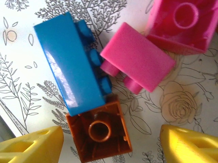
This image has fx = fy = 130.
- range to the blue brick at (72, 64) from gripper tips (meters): 0.056
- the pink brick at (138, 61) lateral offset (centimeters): right: 1.2
